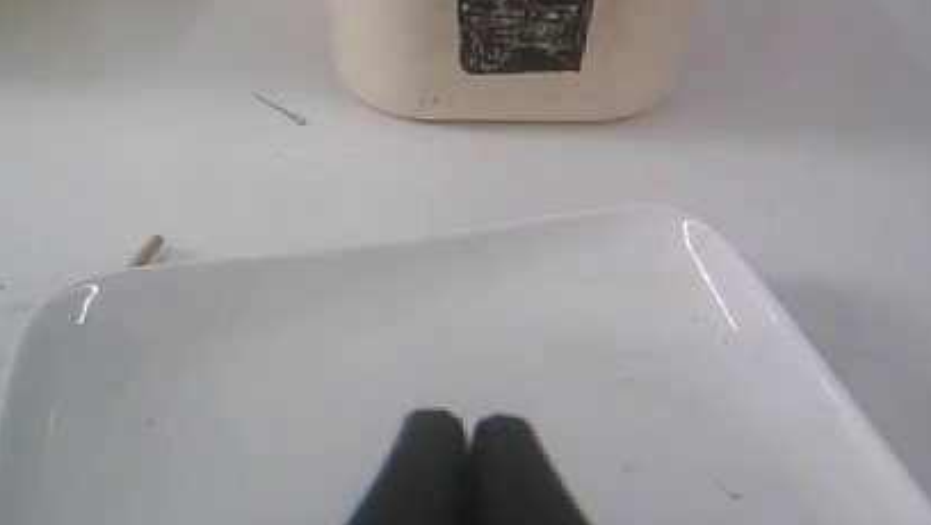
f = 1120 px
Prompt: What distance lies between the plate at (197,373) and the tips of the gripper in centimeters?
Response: approximately 25.6 cm

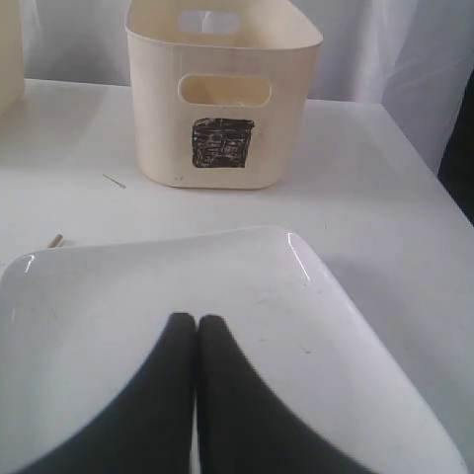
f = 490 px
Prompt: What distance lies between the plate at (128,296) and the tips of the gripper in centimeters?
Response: approximately 25.2 cm

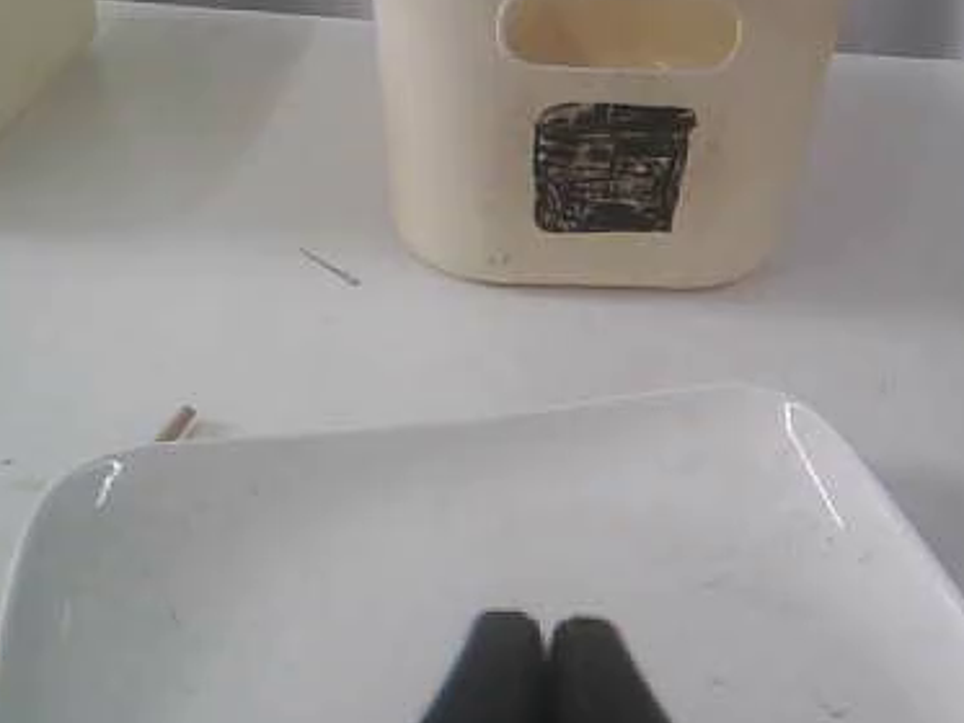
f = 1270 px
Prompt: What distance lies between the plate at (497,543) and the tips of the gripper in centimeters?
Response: approximately 25.8 cm

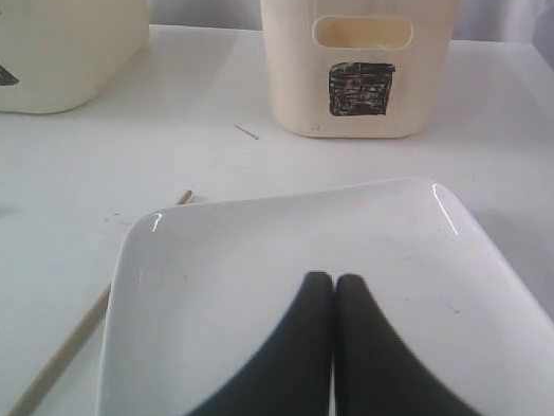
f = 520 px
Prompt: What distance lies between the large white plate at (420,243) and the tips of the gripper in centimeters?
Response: approximately 26.9 cm

